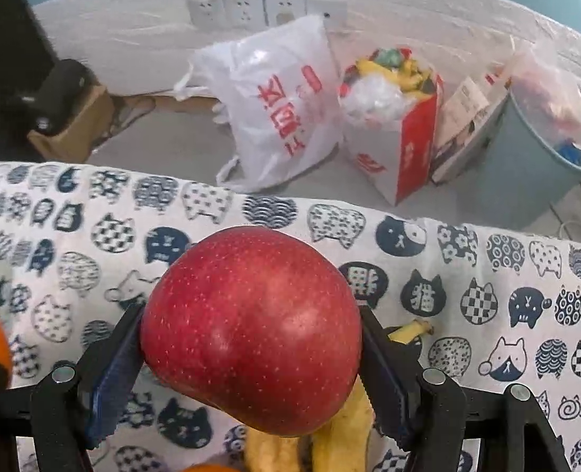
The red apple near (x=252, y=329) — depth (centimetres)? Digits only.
7.6
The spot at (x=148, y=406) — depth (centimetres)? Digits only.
19.8
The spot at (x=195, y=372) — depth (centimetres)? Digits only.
7.6
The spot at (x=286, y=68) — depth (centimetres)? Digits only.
55.1
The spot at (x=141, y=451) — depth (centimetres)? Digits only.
18.3
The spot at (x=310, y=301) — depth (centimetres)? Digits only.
8.1
